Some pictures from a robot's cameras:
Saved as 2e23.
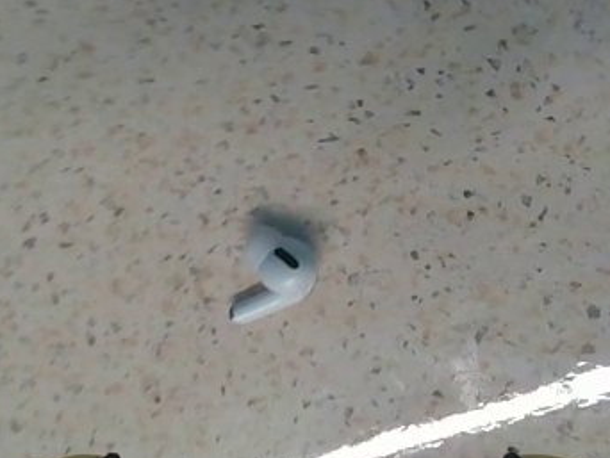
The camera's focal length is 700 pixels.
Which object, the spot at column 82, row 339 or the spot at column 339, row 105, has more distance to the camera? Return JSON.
{"answer": "spot at column 82, row 339"}
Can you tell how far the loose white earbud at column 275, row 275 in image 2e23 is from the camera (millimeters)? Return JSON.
{"answer_mm": 185}
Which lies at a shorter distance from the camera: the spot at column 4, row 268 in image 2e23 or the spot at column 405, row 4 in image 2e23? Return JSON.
{"answer": "spot at column 405, row 4 in image 2e23"}
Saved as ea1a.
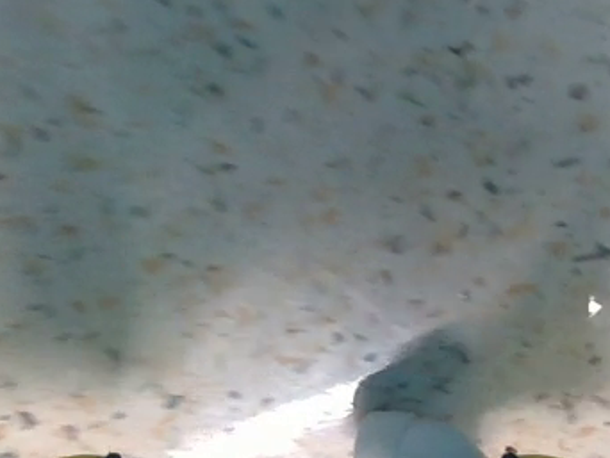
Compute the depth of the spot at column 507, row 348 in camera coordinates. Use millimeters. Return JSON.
{"answer_mm": 101}
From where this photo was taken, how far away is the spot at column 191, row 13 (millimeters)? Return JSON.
{"answer_mm": 86}
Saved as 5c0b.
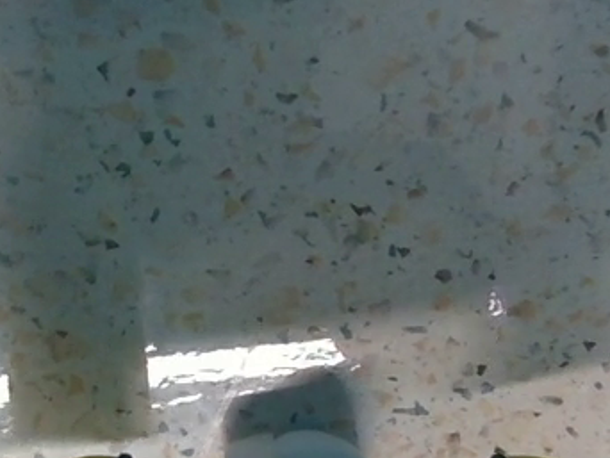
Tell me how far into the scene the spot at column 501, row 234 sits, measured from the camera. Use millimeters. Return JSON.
{"answer_mm": 97}
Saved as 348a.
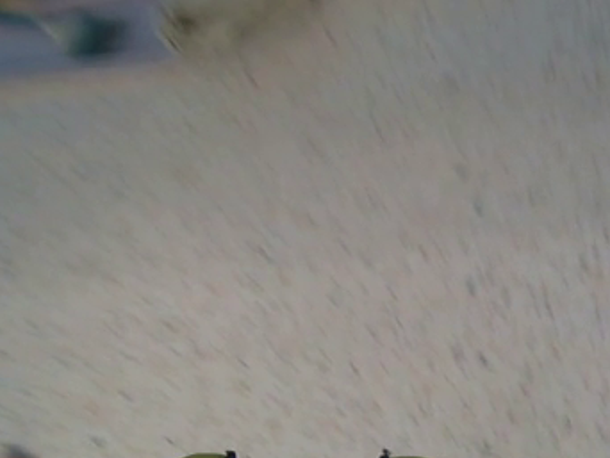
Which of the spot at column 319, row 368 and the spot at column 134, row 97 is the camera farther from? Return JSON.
{"answer": "spot at column 134, row 97"}
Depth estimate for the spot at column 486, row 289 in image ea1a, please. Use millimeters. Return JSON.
{"answer_mm": 98}
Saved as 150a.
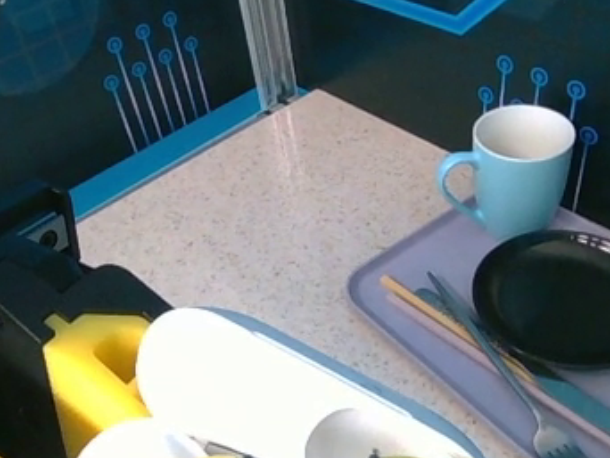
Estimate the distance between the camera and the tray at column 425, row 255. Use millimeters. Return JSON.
{"answer_mm": 637}
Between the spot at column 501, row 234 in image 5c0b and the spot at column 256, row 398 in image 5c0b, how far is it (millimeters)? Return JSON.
{"answer_mm": 42}
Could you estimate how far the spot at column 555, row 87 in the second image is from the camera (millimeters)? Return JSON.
{"answer_mm": 87}
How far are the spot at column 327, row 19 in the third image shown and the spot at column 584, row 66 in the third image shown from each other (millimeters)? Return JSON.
{"answer_mm": 34}
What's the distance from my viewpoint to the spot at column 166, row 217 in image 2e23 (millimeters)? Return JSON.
{"answer_mm": 197}
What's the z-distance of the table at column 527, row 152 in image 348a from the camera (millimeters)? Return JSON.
{"answer_mm": 316}
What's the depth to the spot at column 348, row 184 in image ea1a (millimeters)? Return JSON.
{"answer_mm": 93}
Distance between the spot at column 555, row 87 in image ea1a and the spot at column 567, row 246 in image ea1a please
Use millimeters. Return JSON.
{"answer_mm": 22}
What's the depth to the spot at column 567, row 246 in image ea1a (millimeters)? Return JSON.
{"answer_mm": 95}
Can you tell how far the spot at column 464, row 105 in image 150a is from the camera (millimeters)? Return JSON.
{"answer_mm": 714}
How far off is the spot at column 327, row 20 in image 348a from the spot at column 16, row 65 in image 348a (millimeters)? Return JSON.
{"answer_mm": 188}
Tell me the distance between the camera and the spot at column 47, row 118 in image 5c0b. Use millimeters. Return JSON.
{"answer_mm": 85}
